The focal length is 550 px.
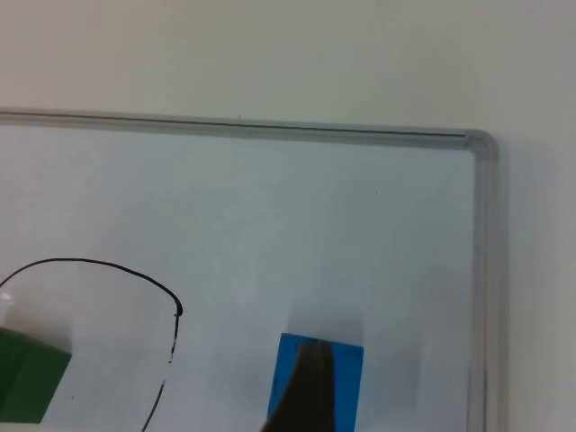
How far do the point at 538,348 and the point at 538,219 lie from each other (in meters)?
0.093

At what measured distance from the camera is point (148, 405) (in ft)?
1.227

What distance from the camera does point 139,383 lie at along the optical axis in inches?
14.95

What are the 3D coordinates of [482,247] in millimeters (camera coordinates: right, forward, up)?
(138, 390, -11)

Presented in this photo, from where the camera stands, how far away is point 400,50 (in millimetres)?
461

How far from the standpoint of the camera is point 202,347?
1.260ft

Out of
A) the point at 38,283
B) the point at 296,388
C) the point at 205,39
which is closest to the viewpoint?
the point at 296,388

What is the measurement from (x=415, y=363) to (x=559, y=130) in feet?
0.692

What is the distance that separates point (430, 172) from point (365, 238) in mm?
73

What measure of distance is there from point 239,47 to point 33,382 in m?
0.311

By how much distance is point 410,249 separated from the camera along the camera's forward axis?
0.393 meters

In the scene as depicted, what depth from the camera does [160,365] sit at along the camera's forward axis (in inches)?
15.06

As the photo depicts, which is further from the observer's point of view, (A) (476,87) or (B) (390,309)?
(A) (476,87)

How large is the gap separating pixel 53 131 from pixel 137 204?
107mm

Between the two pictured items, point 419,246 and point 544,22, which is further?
point 544,22

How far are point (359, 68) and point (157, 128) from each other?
0.575 feet

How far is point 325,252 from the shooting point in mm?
399

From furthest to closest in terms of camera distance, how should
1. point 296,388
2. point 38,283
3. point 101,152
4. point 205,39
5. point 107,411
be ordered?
point 205,39
point 101,152
point 38,283
point 107,411
point 296,388

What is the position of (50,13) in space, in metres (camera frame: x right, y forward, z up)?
(-0.221, 0.519, 0.205)

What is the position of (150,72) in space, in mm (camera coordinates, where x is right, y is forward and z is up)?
(-118, 480, 139)

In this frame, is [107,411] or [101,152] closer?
[107,411]

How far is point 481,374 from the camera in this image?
1.176ft

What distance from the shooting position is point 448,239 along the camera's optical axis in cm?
39.3
